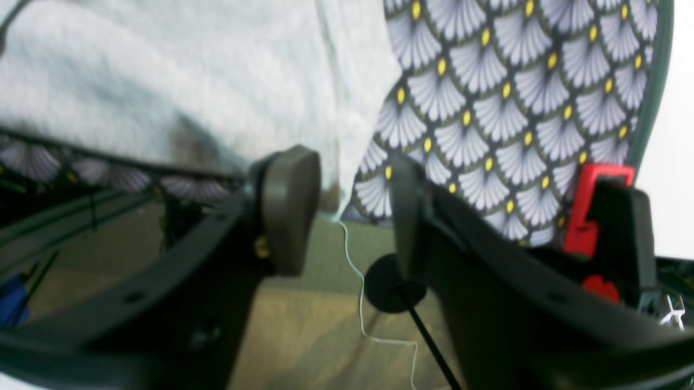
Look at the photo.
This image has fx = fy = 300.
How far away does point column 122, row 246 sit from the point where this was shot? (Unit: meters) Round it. Point column 122, row 246 sits about 0.84 m away.
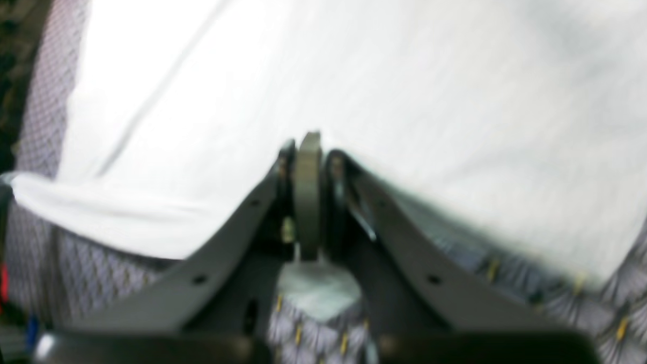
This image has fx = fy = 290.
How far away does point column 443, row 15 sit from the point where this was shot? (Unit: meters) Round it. Point column 443, row 15 sits about 0.21 m away.
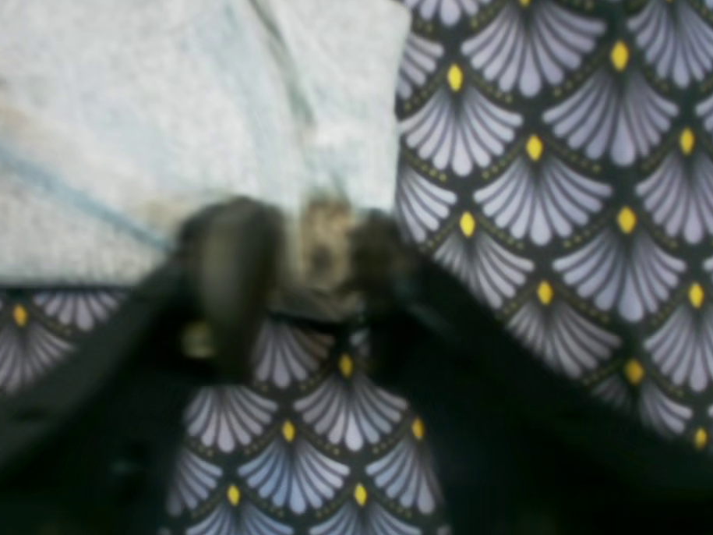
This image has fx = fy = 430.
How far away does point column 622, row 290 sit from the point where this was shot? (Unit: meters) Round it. Point column 622, row 290 sits about 0.13 m away.
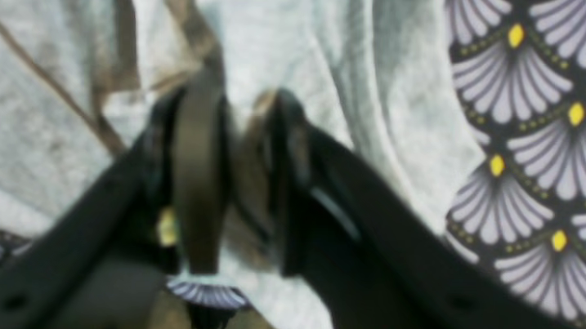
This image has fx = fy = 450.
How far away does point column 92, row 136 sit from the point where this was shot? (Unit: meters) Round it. Point column 92, row 136 sits about 0.14 m away.
